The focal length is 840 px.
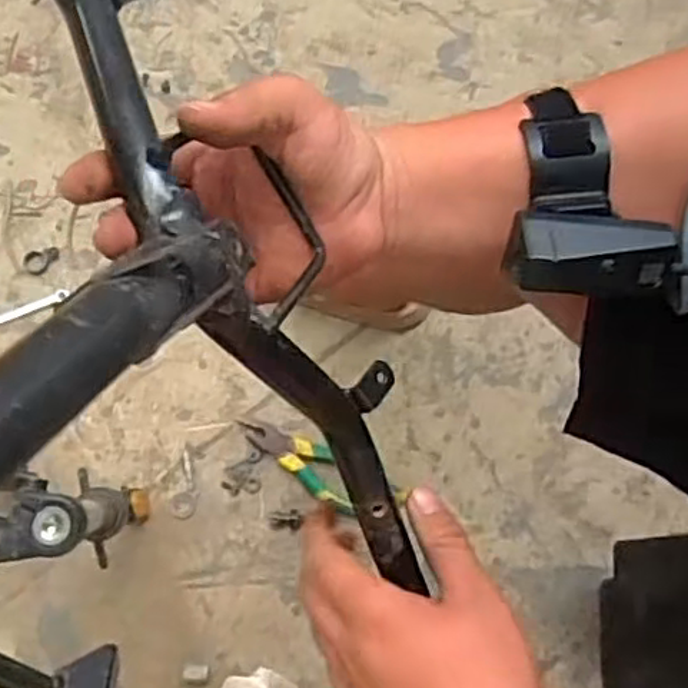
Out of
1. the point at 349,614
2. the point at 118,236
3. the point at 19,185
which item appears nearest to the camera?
the point at 118,236

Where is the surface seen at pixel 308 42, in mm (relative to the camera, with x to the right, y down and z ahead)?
(-47, -388, 1054)

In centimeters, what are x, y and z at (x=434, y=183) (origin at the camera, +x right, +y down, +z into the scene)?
(4.1, -7.5, 39.1)

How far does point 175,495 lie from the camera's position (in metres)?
0.903

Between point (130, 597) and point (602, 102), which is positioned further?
point (130, 597)

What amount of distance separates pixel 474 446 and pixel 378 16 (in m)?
0.558

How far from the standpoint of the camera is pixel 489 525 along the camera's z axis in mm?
925

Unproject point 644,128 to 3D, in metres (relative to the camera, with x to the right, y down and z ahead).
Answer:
(0.136, -0.100, 0.390)

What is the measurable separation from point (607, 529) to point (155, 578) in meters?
0.477

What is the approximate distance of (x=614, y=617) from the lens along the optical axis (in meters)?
0.801

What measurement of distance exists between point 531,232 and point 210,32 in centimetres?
81.6

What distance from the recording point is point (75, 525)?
0.557m

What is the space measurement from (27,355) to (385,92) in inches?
34.88

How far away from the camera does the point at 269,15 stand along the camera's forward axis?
106.6 cm

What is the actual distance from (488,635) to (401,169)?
21.5 cm

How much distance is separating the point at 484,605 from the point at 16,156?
0.820m

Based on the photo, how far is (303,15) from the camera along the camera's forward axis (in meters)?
1.064

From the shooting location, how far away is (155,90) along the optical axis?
1.021 meters

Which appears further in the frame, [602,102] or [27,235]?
[27,235]

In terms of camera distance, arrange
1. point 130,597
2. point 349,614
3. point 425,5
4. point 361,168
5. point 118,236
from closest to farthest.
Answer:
1. point 118,236
2. point 361,168
3. point 349,614
4. point 130,597
5. point 425,5

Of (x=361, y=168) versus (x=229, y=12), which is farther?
(x=229, y=12)

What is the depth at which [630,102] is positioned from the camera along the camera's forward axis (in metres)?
0.399

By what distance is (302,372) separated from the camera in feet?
1.219
